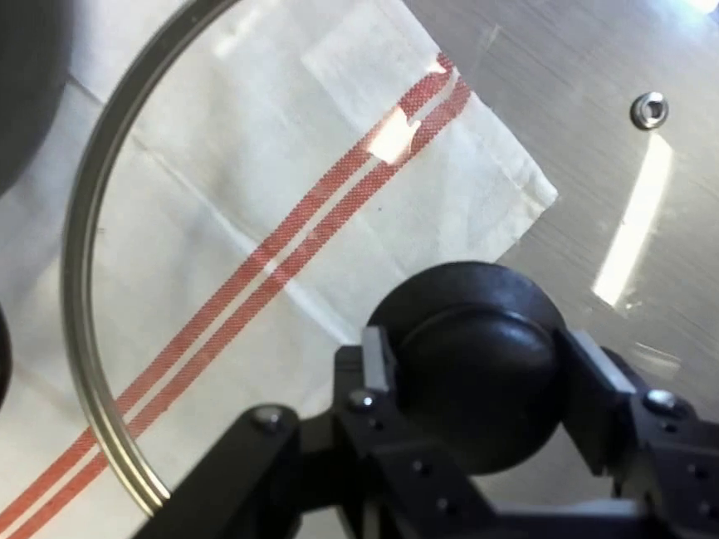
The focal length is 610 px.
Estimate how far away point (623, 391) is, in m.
0.131
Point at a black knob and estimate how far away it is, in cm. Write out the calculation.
Location: (476, 391)
Opposite edges: (447, 263), (515, 465)
Size in pixels = sqrt((515 - 447)^2 + (465 - 263)^2) = 213 px
Actual size ≈ 5.6 cm
Distance from the camera = focal length * actual size / size in pixels = 610 * 5.6 / 213 = 16.0 cm
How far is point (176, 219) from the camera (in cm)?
31.6
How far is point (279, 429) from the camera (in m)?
0.115
